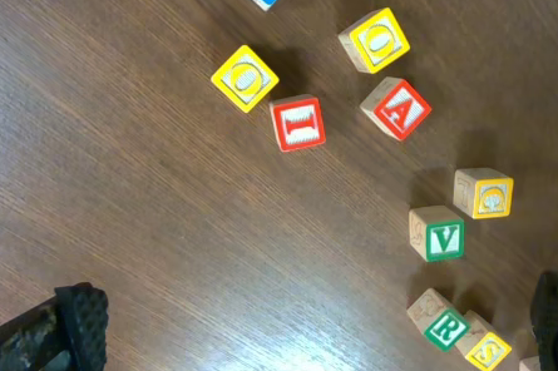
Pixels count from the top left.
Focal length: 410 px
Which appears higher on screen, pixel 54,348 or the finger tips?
In the shot, the finger tips appear higher than pixel 54,348.
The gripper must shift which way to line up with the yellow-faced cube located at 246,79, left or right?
In this image, the yellow-faced cube located at 246,79 sits on the gripper's left.
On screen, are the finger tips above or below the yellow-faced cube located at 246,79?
The finger tips appear below the yellow-faced cube located at 246,79 in the photo.
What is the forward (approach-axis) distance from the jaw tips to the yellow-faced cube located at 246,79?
In the pointing direction, the distance still to close between the jaws and the yellow-faced cube located at 246,79 is 175 mm.
